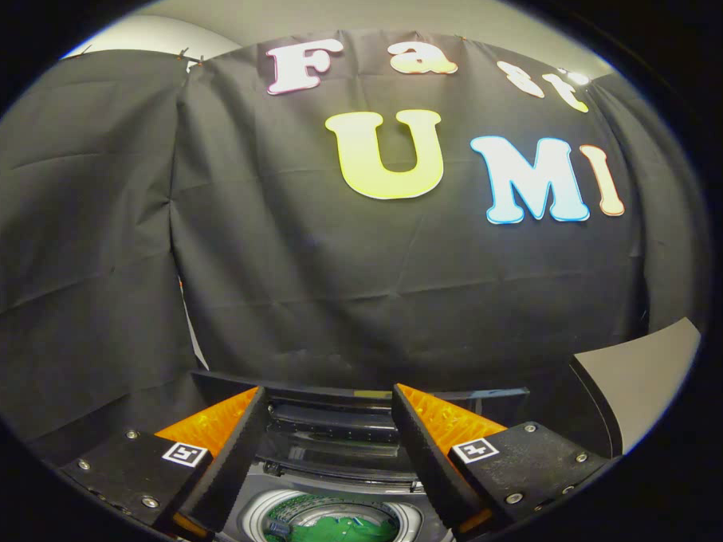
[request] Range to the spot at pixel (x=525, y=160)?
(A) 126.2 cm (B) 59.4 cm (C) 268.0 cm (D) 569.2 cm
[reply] B
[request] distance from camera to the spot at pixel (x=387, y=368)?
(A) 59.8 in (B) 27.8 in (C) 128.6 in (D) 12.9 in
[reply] B
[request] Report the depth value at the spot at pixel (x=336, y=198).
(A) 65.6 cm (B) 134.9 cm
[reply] A
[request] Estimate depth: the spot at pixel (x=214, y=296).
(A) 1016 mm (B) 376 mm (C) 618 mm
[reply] C
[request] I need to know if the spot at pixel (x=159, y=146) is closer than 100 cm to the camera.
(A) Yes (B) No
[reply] A
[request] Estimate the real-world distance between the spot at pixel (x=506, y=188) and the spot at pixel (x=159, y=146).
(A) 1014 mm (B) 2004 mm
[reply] A
